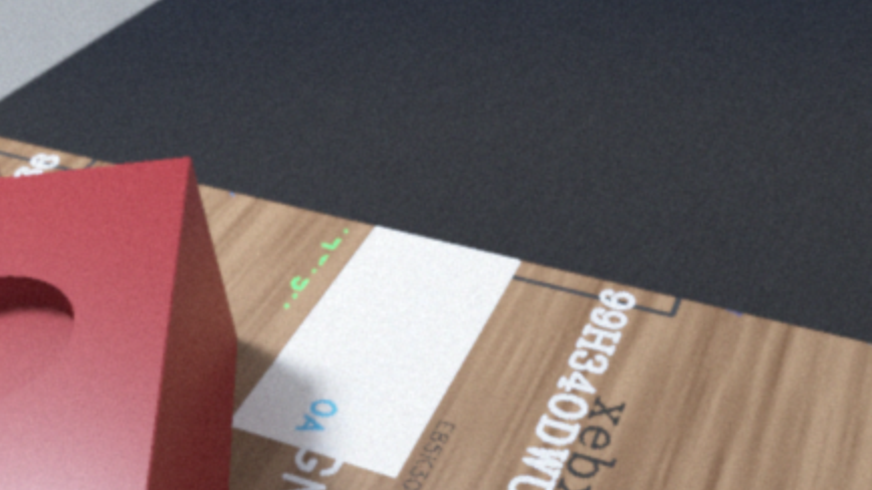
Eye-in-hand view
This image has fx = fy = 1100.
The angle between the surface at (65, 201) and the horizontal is 0 deg.
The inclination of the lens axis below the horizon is 40 deg.
